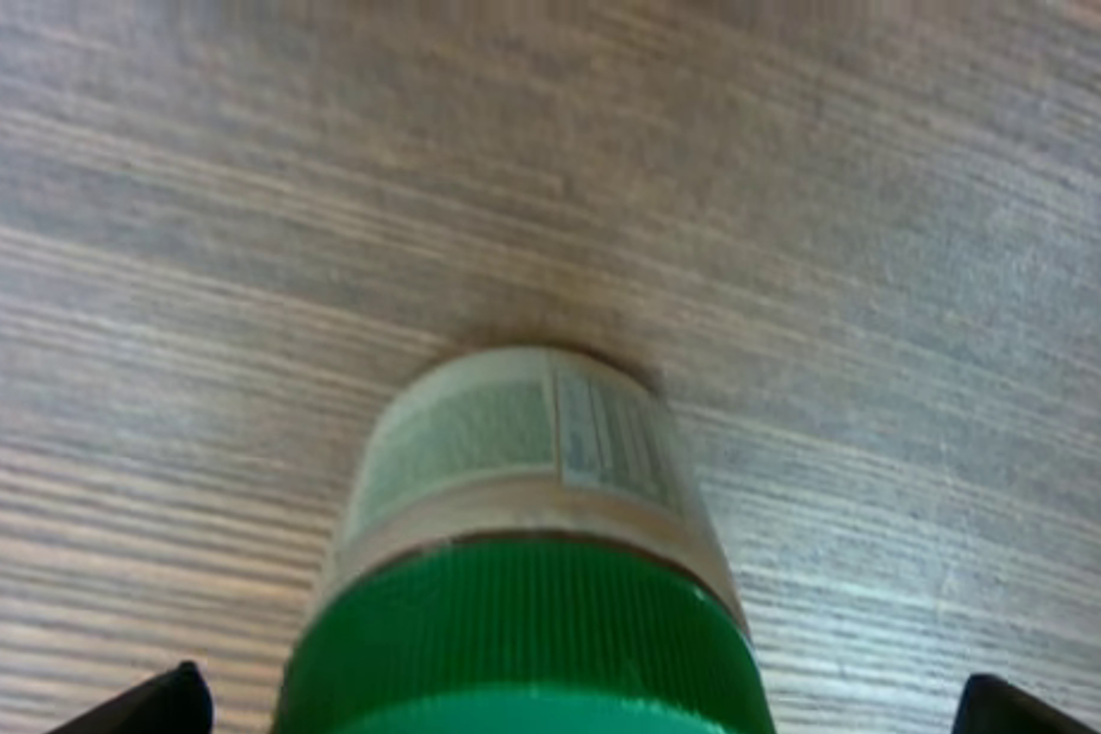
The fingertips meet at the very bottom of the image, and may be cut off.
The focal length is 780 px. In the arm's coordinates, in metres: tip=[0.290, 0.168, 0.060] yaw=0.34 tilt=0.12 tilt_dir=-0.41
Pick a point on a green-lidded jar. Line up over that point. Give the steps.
Green-lidded jar: at (523, 713)
Where the gripper would land: (579, 710)
Error right in the image ≈ -0.006 m
Error up in the image ≈ 0.015 m
Image right, in the arm's axes = (cos(yaw), sin(yaw)) = (cos(0.34), sin(0.34)) = (0.943, 0.333)
Image up, in the arm's axes = (-sin(yaw), cos(yaw)) = (-0.333, 0.943)
Move = error right × image right + error up × image up = -0.006 × (0.943, 0.333) + 0.015 × (-0.333, 0.943) = (-0.011, 0.012) m
Target = tip + move = (0.290, 0.168) + (-0.011, 0.012) = (0.279, 0.180) m
Length of the move = √((-0.011)² + 0.012²) = 0.016 m
Lined up before the move (within 0.02 m)? 0.016 < 0.02, so yes
